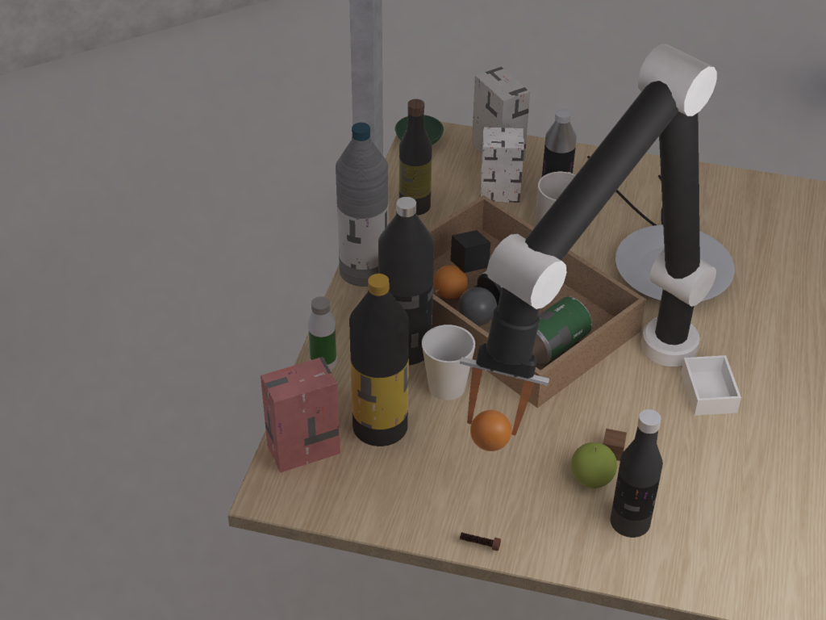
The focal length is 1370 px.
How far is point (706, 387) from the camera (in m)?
2.246
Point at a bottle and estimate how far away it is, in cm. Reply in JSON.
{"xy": [360, 206], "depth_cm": 229.5}
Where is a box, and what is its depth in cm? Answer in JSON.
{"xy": [502, 164], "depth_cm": 253.4}
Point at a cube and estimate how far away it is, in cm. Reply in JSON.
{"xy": [470, 251], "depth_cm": 234.2}
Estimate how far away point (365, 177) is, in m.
2.259
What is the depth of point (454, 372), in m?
2.168
